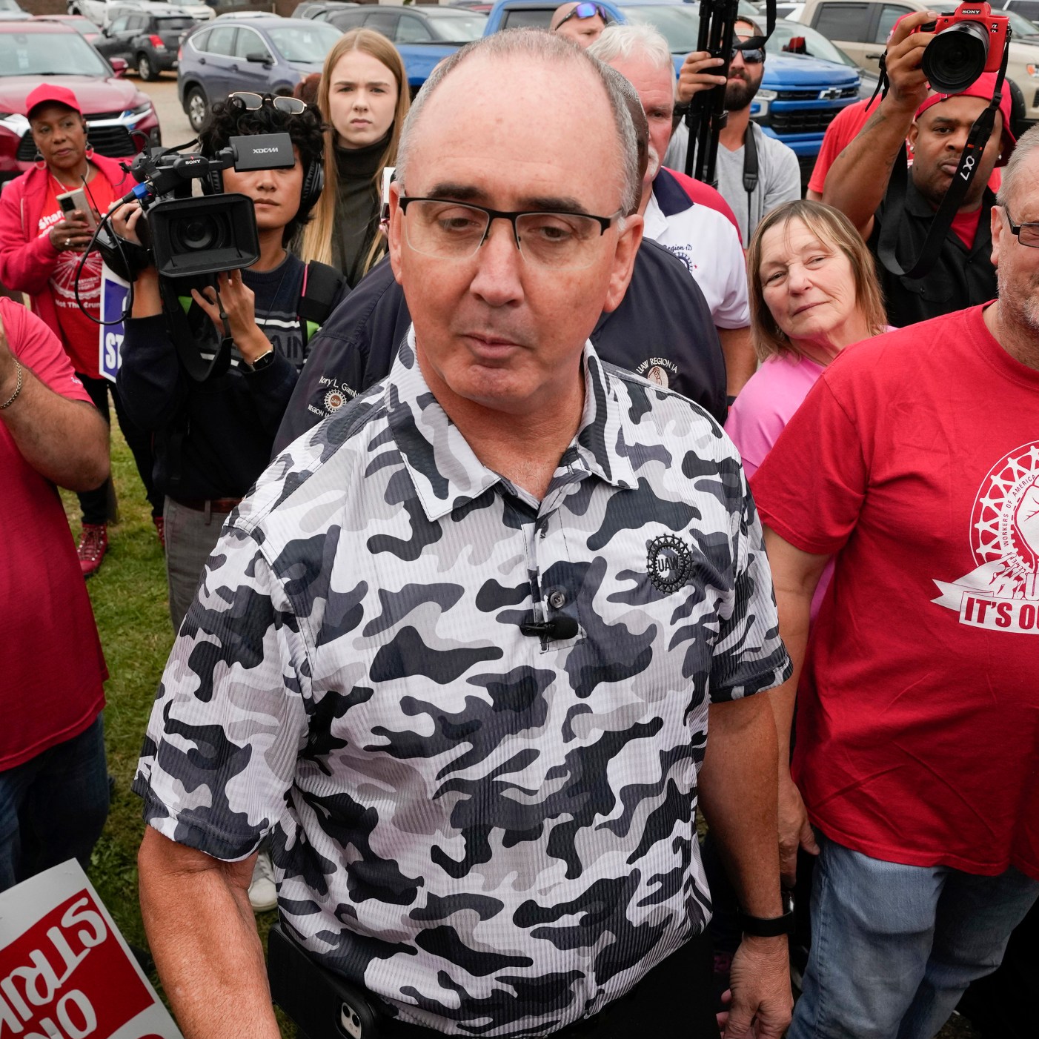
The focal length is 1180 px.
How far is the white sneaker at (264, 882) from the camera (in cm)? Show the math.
Opposite edges: (260, 852), (269, 910)
True size parallel to the image plane ≈ 17.7 cm
Size in pixels = √((269 − 260)² + (910 − 852)²) = 59 px
Distance = focal length × true size ÷ size in pixels = 1180 × 17.7 ÷ 59 = 354.0 cm
